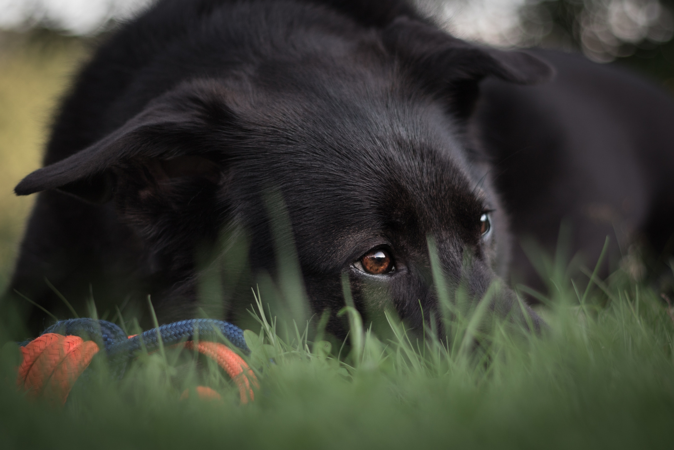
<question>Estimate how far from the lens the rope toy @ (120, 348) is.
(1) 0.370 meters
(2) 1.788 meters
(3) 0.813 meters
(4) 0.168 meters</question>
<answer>(1)</answer>
